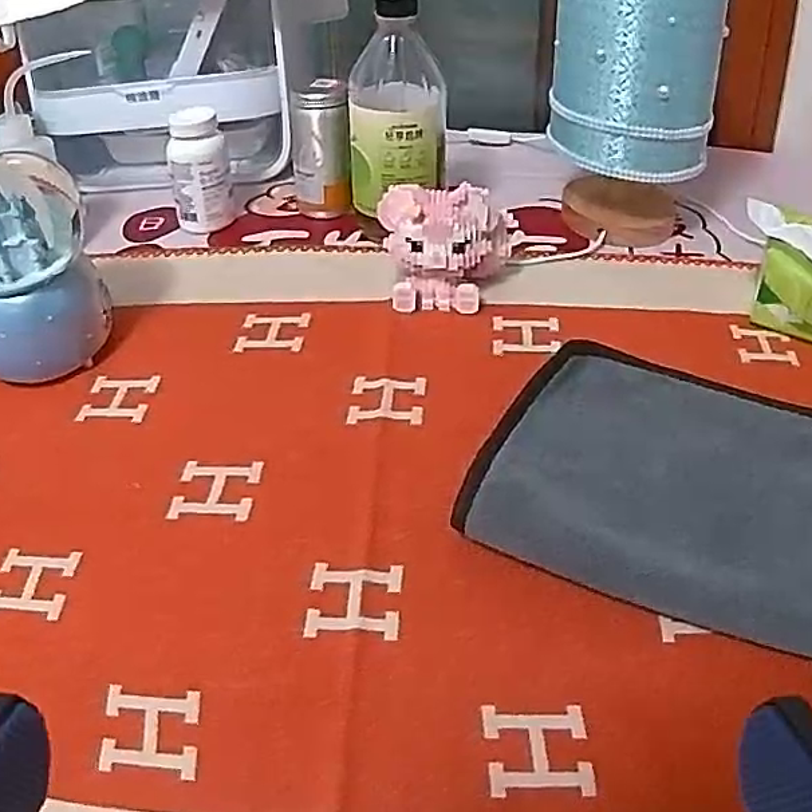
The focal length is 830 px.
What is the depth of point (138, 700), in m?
0.367
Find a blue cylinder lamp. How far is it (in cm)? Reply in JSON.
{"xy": [639, 71], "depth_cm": 53.2}
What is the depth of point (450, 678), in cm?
37.2
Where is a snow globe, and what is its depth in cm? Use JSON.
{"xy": [30, 292], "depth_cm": 49.3}
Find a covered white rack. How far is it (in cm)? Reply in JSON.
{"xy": [164, 18], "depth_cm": 63.3}
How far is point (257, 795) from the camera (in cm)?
33.4
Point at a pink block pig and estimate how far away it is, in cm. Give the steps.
Position in the image: (445, 239)
Opposite edges: (444, 188), (444, 310)
Span in the image = 310 − 188 = 122 px
Actual span ≈ 8.7 cm
Distance from the camera = focal length × actual span / span in the image = 830 × 8.7 / 122 = 59.2 cm
